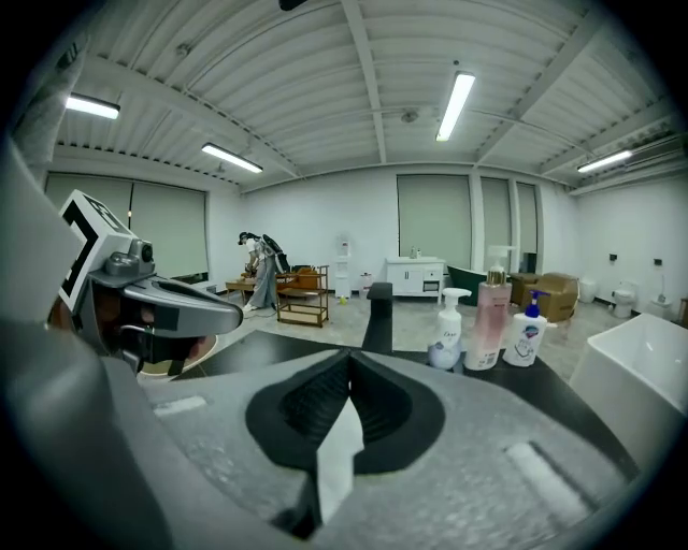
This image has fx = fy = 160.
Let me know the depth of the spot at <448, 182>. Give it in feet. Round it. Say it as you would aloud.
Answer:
nine feet
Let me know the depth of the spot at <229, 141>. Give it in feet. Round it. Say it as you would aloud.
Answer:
six feet
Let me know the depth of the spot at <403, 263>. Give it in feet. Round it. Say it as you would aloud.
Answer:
nine feet
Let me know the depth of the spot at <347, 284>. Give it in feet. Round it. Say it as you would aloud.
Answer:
eleven feet
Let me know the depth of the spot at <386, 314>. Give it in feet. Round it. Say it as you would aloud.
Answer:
one foot
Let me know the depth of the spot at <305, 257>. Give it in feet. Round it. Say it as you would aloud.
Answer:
twelve feet
